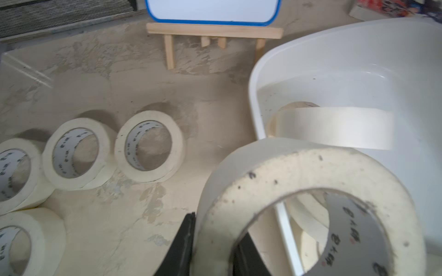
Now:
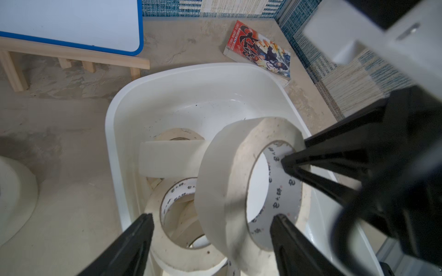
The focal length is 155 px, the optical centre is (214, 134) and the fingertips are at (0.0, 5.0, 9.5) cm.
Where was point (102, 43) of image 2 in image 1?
[239, 18]
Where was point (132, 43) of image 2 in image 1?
[268, 12]
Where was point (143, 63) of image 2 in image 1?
[275, 32]
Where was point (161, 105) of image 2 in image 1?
[279, 78]
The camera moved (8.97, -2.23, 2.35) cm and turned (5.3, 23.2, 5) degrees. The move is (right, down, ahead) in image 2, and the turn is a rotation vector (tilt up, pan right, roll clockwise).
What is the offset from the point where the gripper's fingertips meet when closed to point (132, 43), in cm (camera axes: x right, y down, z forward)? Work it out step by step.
Same point in image 1: (268, 12)
Lens distortion: small
Corrected for the turn = (268, 12) rotated by (-5.3, -23.2, -5) degrees = (193, 37)
Disparity in x = 193 - 132 = 61 px
Pixels from centre = 193 - 214 = -21 px
Depth = (focal length · move right - pixels from centre · move ahead) / disparity = (155 · 8.97 - (-21) · 2.35) / 61 = (1390.35 - (-49.35)) / 61 = 1439.7 / 61 = 23.6 cm
Right of the camera ≈ -12.5 cm
Down from the camera ≈ -13.0 cm
Offset = (right, down, depth) - fingertips = (-12.5, -13.0, 23.6) - (0.0, 5.0, 9.5) = (-12.5, -18.0, 14.1) cm
Between the fingers? no
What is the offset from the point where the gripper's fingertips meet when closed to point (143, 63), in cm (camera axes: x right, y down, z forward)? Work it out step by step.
Same point in image 1: (275, 32)
Lens distortion: small
Corrected for the turn = (275, 32) rotated by (-5.3, -23.2, -5) degrees = (201, 55)
Disparity in x = 201 - 143 = 58 px
Pixels from centre = 201 - 214 = -13 px
Depth = (focal length · move right - pixels from centre · move ahead) / disparity = (155 · 8.97 - (-13) · 2.35) / 58 = (1390.35 - (-30.55)) / 58 = 1420.9 / 58 = 24.5 cm
Right of the camera ≈ -11.3 cm
Down from the camera ≈ -10.5 cm
Offset = (right, down, depth) - fingertips = (-11.3, -10.5, 24.5) - (0.0, 5.0, 9.5) = (-11.3, -15.5, 15.0) cm
Between the fingers? no
